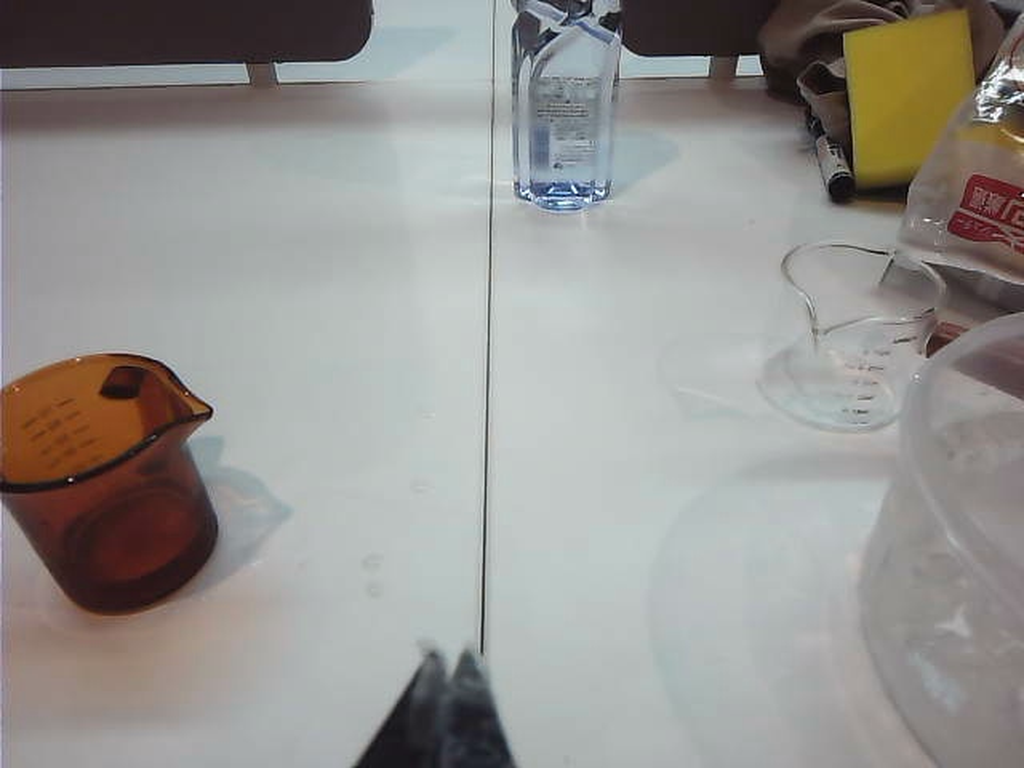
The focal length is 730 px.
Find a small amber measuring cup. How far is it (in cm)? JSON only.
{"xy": [101, 484], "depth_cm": 19.5}
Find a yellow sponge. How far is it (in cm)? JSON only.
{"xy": [908, 68], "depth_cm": 43.8}
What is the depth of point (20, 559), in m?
0.246
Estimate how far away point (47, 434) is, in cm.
23.0
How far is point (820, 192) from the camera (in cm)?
46.3
